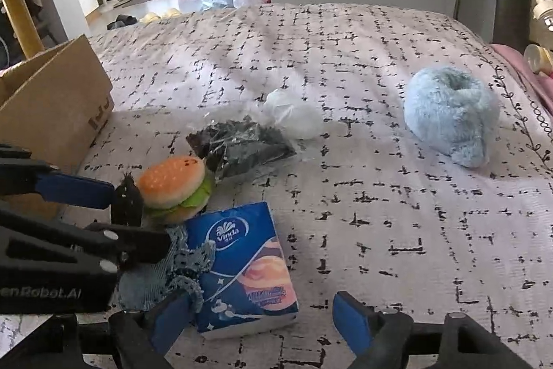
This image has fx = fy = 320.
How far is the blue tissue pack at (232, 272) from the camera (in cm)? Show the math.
True size ≈ 4.6 cm
Opposite edges: (199, 279), (285, 262)
Size in the image = √((285 - 199)² + (279 - 262)²) = 88 px
Depth = focal length × true size / size in the image = 320 × 4.6 / 88 = 16.7 cm
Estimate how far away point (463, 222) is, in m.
0.199
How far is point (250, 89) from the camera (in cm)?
31.6
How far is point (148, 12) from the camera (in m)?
1.946
